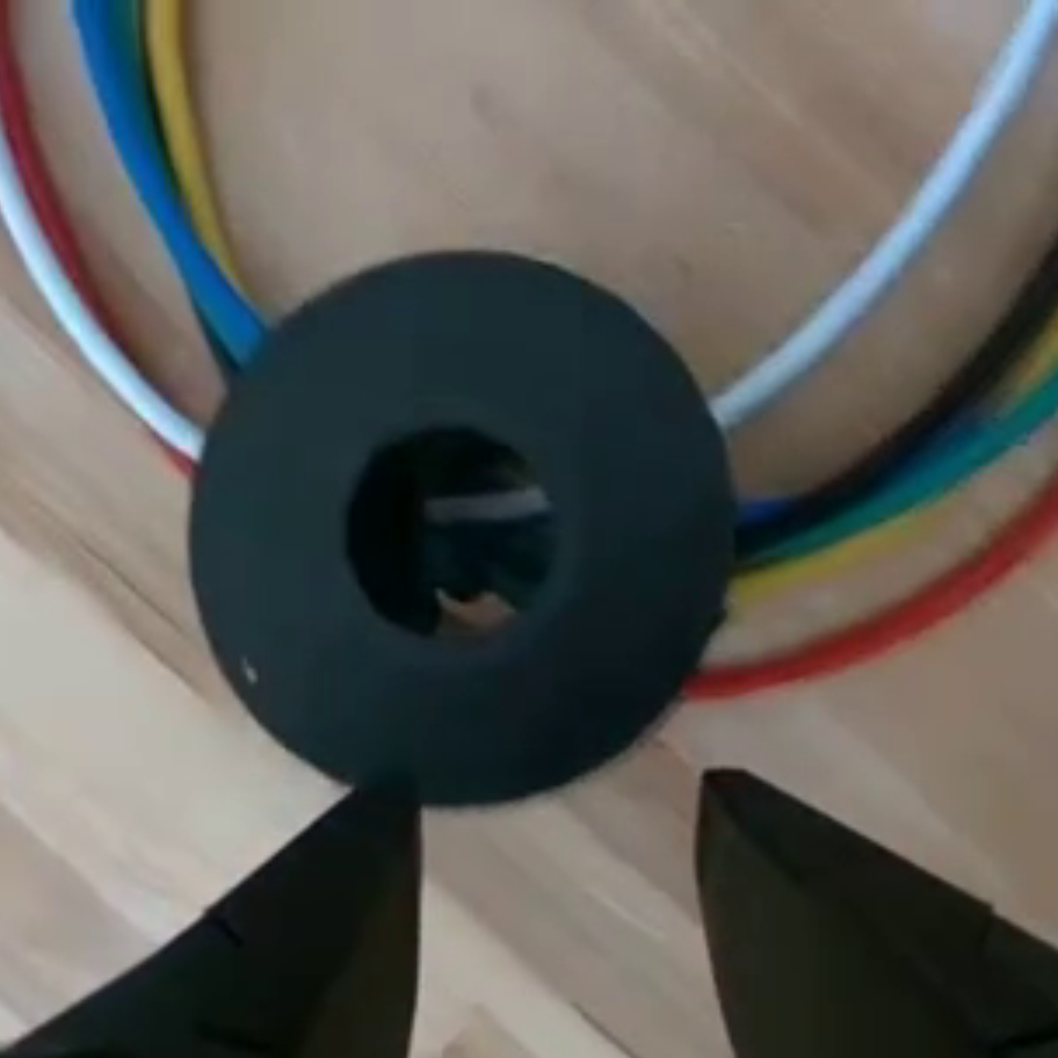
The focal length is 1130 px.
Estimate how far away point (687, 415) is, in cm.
12.6
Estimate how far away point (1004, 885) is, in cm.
17.2
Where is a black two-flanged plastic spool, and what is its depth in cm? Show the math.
Pixel: (464, 349)
Edge pixels: (462, 255), (462, 802)
Span in pixels = 802 - 255 = 547 px
Real span: about 6.3 cm
Depth = focal length * real span / span in pixels = 1130 * 6.3 / 547 = 13.0 cm
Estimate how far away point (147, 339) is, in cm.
18.5
